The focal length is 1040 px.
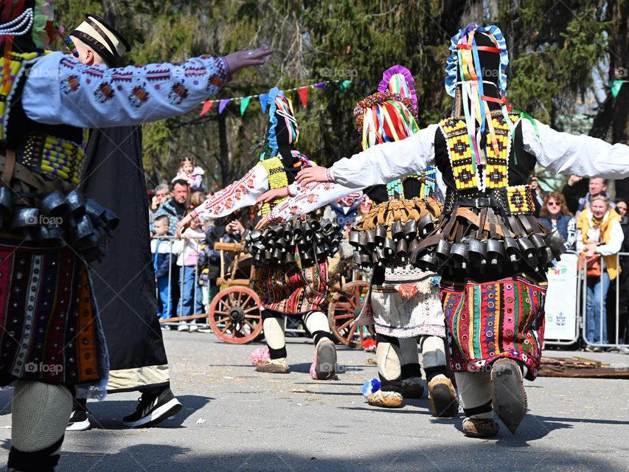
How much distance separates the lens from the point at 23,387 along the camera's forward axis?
364 cm

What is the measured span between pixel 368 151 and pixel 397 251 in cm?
113

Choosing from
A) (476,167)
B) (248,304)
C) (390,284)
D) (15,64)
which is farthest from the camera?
(248,304)

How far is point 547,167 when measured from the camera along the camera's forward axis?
5.67 meters

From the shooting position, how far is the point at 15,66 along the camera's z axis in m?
3.66

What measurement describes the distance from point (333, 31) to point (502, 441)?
37.4ft

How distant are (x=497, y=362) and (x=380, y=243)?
1.66m

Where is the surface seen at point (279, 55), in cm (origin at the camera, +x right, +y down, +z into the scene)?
(-71, -359, 2079)

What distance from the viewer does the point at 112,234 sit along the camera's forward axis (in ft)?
12.8

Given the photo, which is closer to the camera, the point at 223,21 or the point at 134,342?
the point at 134,342

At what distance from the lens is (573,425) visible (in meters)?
6.12

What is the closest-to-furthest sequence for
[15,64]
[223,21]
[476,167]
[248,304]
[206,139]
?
[15,64] → [476,167] → [248,304] → [223,21] → [206,139]

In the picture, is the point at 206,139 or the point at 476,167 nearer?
the point at 476,167

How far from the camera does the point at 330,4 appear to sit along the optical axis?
1636cm

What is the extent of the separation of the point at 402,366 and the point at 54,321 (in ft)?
12.8

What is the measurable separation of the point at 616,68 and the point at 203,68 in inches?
537

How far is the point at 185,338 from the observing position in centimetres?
1291

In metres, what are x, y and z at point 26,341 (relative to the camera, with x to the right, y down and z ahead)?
(-1.00, 0.37, 3.63)

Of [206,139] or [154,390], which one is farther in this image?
[206,139]

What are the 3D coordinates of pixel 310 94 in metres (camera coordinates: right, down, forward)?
(-0.06, -2.35, 17.33)

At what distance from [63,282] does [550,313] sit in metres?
9.31

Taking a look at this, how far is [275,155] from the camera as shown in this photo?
8769 millimetres

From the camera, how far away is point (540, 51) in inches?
630
